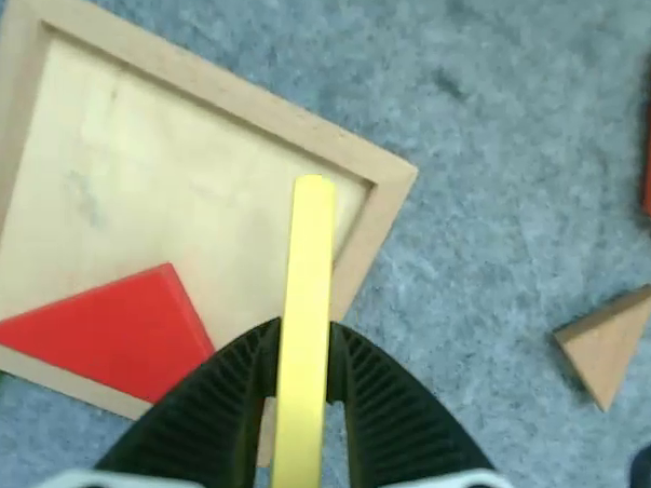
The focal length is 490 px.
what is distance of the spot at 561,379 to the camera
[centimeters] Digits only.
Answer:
17.3
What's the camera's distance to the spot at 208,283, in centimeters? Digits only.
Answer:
16.2
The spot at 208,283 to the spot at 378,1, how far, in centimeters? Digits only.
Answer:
10.1
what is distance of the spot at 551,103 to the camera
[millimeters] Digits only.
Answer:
145
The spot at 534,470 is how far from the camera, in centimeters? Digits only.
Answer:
18.6
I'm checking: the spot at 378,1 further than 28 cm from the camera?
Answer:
no
